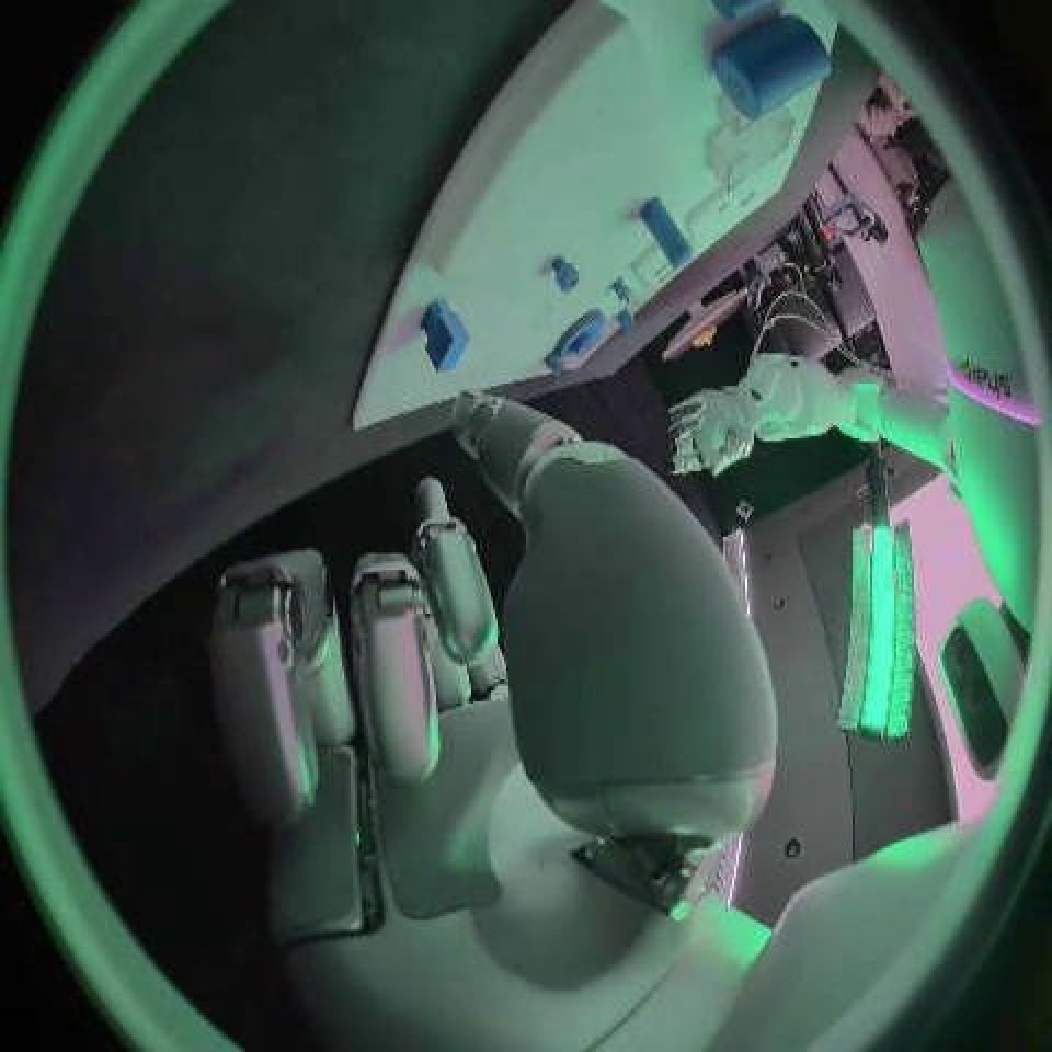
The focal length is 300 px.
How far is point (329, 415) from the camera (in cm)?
15.8
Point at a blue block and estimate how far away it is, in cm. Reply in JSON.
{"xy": [448, 338], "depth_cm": 13.3}
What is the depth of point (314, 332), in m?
0.10
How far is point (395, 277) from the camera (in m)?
0.11
